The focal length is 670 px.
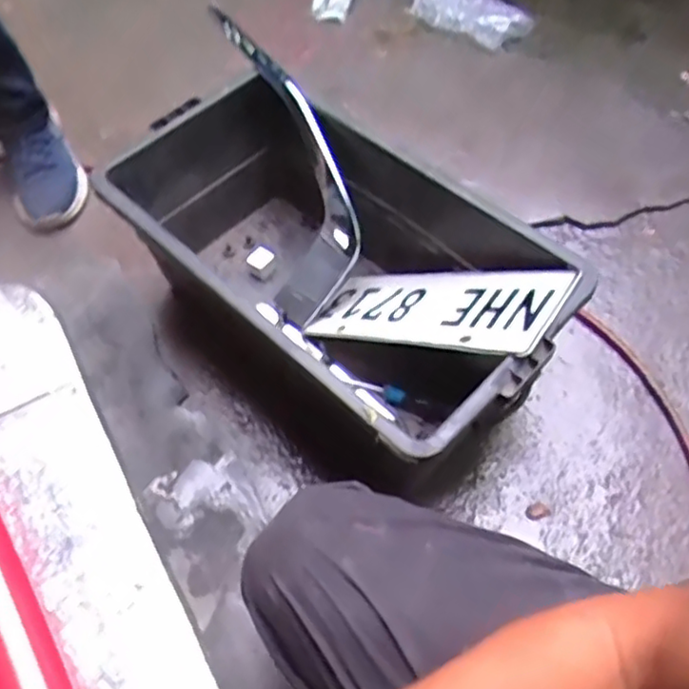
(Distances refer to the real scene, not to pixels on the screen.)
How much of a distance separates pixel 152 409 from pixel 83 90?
73.3 centimetres

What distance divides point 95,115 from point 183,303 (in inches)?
19.67

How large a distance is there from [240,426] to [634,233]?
0.649m

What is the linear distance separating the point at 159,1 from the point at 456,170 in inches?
29.05

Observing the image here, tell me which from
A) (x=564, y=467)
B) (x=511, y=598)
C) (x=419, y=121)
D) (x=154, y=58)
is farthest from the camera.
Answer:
(x=154, y=58)

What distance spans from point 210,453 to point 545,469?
43.7cm

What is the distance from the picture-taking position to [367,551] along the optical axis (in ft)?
1.696

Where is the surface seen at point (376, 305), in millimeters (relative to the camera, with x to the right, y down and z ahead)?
(43, -53, 889)

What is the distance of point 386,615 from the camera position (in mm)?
492

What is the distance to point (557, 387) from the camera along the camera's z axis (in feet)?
2.969

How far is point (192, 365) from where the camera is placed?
943mm

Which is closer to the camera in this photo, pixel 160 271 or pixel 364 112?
pixel 160 271

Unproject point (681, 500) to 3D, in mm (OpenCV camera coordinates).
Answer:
(405, 187, 800)

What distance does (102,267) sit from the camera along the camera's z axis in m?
1.037

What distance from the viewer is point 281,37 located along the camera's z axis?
128.5cm

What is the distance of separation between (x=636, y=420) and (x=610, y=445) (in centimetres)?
4.8

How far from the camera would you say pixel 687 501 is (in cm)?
79.8

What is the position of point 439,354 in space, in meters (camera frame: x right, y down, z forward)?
(0.109, 0.012, 0.769)

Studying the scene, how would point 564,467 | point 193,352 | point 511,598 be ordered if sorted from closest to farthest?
point 511,598
point 564,467
point 193,352

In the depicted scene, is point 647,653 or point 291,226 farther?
point 291,226

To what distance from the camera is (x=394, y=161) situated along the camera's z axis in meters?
0.852

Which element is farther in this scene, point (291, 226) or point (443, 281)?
point (291, 226)

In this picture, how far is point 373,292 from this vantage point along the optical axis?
91.9 centimetres
